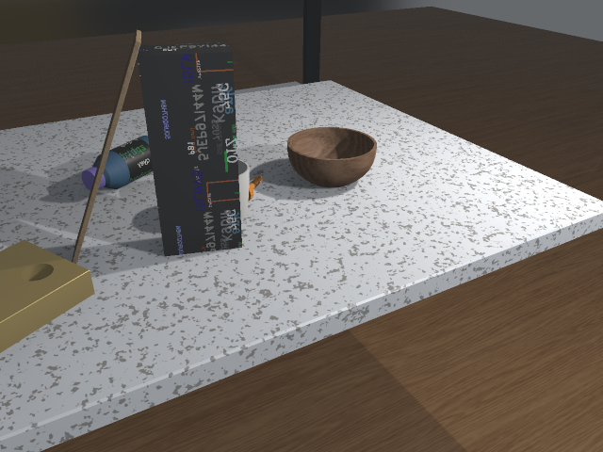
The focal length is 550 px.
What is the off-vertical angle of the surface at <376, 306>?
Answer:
0°
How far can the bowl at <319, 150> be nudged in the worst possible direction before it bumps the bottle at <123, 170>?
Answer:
182 millimeters
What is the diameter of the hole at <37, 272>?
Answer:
30 millimeters
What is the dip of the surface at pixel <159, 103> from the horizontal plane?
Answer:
90°
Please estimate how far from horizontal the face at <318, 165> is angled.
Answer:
86°
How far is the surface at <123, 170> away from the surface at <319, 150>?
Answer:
285 millimeters
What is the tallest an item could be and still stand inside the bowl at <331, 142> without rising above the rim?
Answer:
53 millimeters
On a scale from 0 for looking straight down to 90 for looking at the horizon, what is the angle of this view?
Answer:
60°
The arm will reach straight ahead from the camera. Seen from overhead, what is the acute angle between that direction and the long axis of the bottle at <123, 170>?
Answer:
29°
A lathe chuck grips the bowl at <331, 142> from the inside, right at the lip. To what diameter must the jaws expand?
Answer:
118 millimeters
